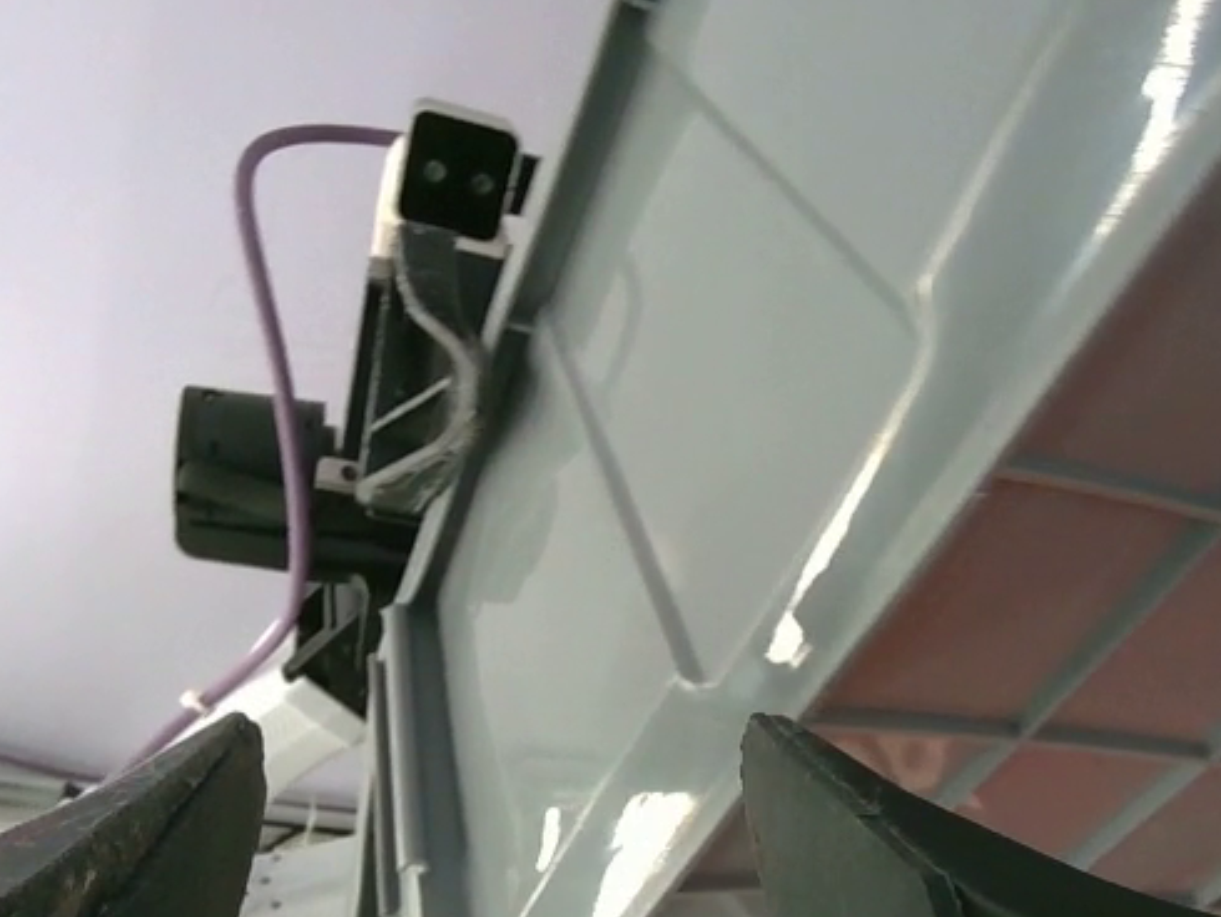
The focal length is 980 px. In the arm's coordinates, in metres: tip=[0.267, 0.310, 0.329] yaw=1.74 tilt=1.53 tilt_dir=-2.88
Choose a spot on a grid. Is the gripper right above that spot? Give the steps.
Grid: pixel (1100, 674)
Going straight down, the gripper lands at: (1215, 870)
Offset right in the image ≈ 0.042 m, ignoring height (the point only appears left of the landing spot because of the viewpoint)
Offset up in the image ≈ 0.006 m
Image right, in the arm's axes = (cos(yaw), sin(yaw)) = (cos(1.74), sin(1.74)) = (-0.168, 0.986)
Image up, in the arm's axes = (-sin(yaw), cos(yaw)) = (-0.986, -0.168)
Move = offset right × image right + offset up × image up = 0.042 × (-0.168, 0.986) + 0.006 × (-0.986, -0.168) = (-0.013, 0.040) m
New position = tip + move = (0.267, 0.310) + (-0.013, 0.040) = (0.254, 0.350) m
Distance to move = √((-0.013)² + 0.040²) = 0.042 m
Lined up (within 0.02 m)? 0.042 ≥ 0.02, so no
